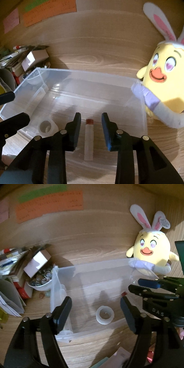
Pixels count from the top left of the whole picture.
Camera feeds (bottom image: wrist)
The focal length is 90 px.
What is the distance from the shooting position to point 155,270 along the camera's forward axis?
21.2 cm

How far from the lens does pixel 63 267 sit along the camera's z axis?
0.21m

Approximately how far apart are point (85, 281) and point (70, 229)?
0.17 m

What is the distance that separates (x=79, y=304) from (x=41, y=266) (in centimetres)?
13.9

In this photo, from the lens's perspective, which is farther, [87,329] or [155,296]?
[87,329]

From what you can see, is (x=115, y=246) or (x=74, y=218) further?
(x=115, y=246)

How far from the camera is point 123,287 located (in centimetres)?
25.8

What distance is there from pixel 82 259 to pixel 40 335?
27.9cm

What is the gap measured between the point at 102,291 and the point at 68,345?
0.17 meters

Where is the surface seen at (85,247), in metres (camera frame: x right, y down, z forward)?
(-0.022, -0.097, 0.288)

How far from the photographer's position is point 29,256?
170 millimetres

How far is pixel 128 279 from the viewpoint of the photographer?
28.3 centimetres

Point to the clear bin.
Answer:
[62,291]

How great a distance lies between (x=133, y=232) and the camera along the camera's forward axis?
11.55 inches

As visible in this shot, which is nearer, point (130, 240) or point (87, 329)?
point (87, 329)

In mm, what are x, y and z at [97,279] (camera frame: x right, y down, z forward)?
(16, 10, 264)

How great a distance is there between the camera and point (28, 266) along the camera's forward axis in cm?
18.2

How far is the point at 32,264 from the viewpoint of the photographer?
7.25 inches
